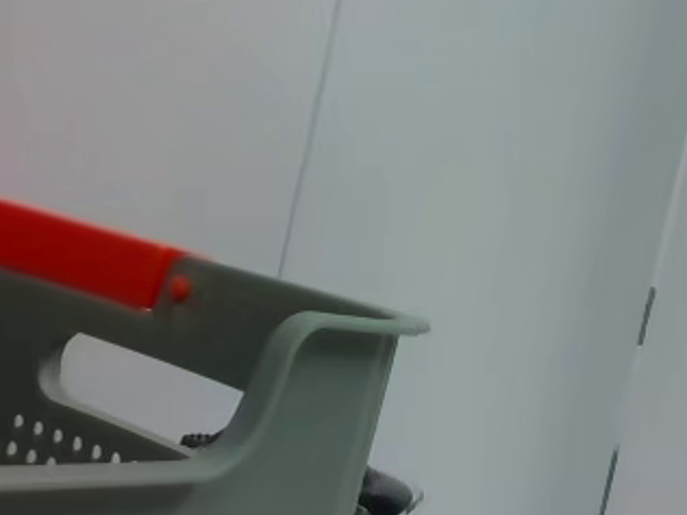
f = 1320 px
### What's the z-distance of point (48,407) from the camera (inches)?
18.8

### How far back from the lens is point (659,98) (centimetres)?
91.7

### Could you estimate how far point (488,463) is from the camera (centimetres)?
85.2

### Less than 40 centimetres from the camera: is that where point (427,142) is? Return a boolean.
False

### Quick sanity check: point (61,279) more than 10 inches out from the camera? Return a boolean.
True

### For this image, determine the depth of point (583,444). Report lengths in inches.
36.8

